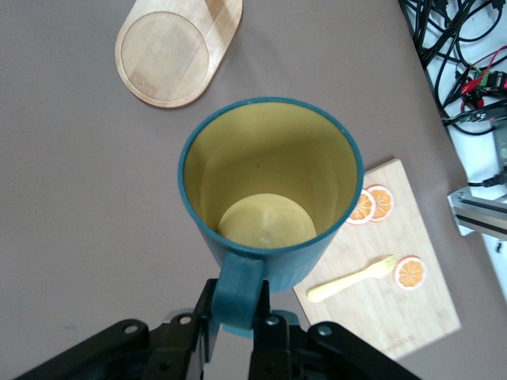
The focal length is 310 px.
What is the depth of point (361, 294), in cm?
51.3
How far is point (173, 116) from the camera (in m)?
0.451
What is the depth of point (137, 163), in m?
0.457
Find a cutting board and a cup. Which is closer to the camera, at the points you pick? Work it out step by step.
Cutting board: at (397, 320), depth ~ 53.1 cm
Cup: at (272, 172), depth ~ 20.7 cm
Depths: 20.7 < 53.1
Answer: cup
